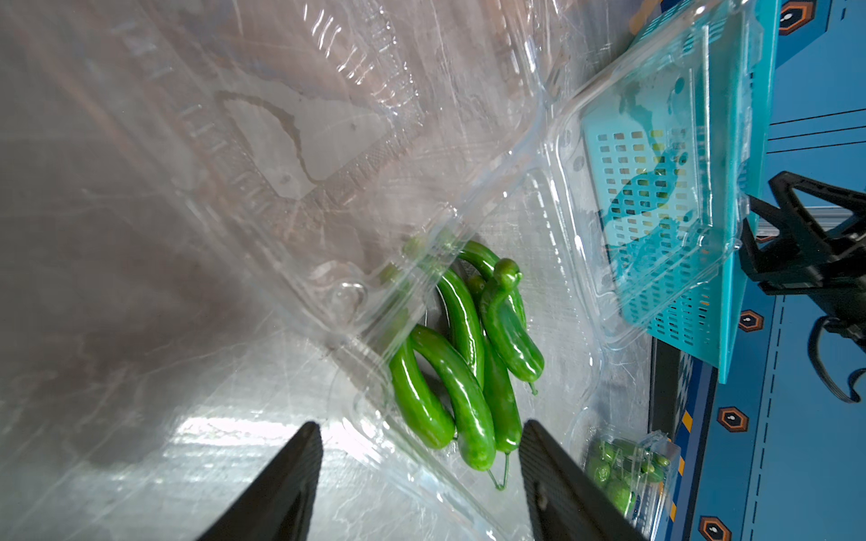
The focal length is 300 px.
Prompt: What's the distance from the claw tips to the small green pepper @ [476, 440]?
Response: 0.069 m

